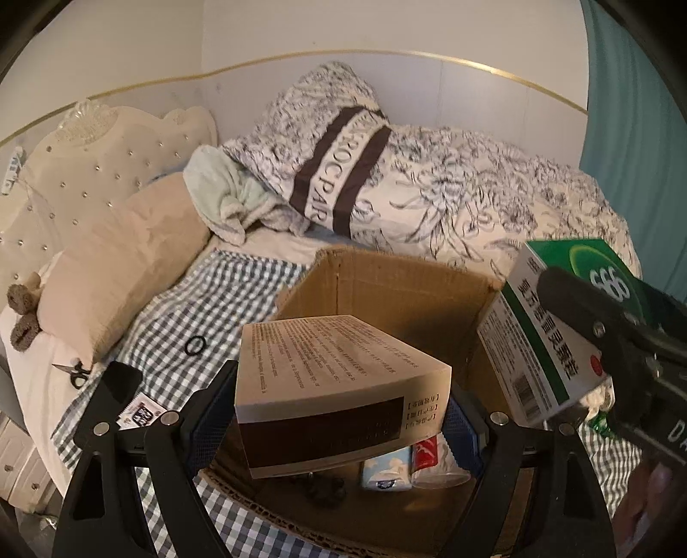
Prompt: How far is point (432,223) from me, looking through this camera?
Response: I'd say 45.2 cm.

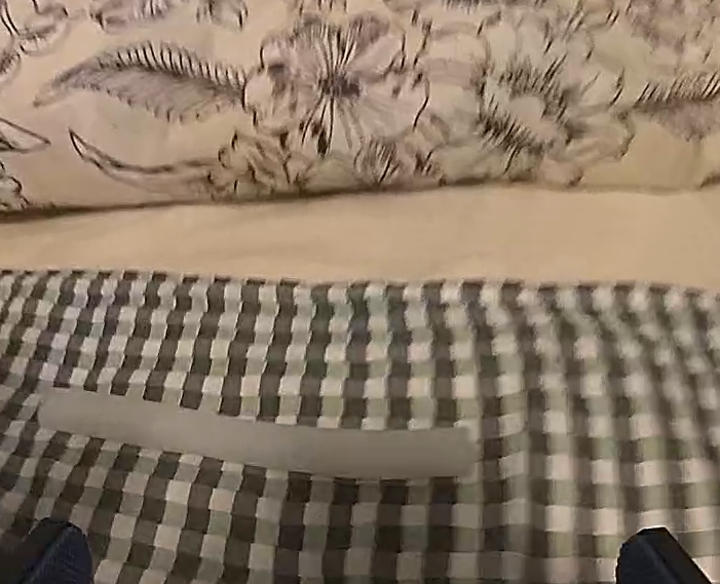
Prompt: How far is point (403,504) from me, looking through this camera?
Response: I'd say 22.7 cm.

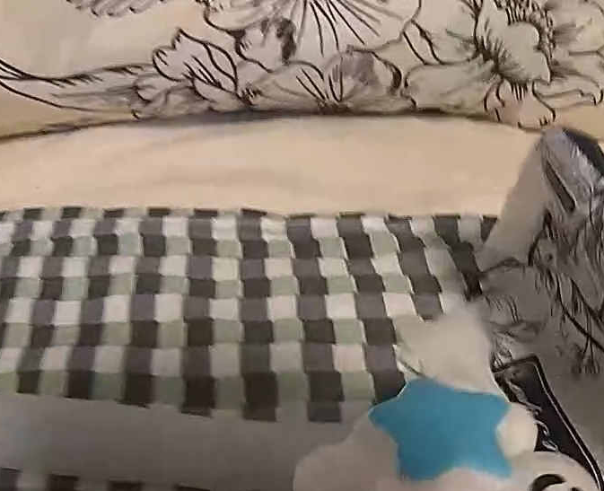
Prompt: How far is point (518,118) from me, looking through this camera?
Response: I'd say 30.5 cm.

